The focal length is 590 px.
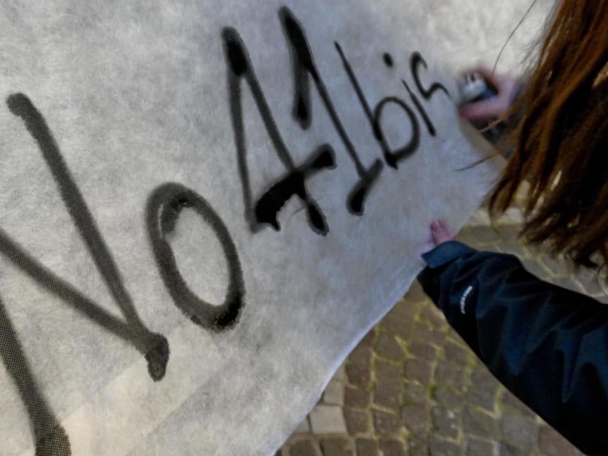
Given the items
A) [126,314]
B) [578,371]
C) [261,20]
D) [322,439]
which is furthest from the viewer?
[322,439]

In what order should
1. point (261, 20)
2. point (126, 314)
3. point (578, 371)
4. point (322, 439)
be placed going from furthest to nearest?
point (322, 439) > point (261, 20) > point (126, 314) > point (578, 371)

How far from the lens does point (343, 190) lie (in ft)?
3.63

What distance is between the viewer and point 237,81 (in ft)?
3.25

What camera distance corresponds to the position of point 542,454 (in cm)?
148

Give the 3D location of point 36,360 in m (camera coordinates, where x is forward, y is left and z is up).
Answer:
(0.72, 0.33, -0.17)

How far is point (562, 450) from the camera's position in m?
1.50

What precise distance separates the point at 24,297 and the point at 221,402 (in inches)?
12.9

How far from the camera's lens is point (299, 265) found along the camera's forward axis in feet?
3.30

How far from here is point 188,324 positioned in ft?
2.82

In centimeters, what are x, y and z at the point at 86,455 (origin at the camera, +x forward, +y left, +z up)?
(74, 28, -29)

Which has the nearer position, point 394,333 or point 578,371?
point 578,371

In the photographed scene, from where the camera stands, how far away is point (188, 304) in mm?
864

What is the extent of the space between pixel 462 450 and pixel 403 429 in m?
0.15

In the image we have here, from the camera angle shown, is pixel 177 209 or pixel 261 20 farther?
pixel 261 20

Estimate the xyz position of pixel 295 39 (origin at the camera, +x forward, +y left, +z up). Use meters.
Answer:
(1.10, 0.02, 0.35)

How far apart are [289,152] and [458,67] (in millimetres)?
582

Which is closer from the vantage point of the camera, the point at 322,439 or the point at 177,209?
the point at 177,209

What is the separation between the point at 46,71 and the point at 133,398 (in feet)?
1.53

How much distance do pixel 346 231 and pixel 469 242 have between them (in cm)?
75

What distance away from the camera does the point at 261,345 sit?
933 mm

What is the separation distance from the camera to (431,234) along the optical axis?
3.97 feet

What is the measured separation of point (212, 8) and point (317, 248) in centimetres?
45
